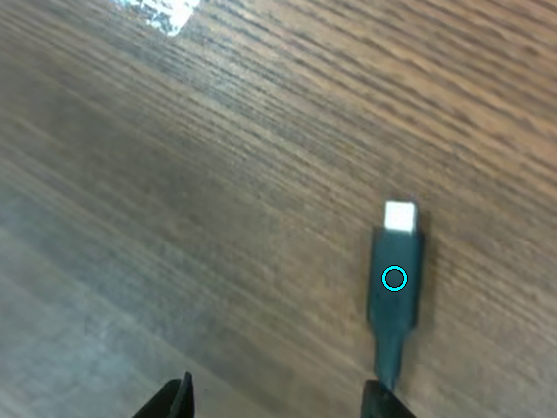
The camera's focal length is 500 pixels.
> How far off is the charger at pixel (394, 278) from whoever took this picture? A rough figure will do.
About 5 in
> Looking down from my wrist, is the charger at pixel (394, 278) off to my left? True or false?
False
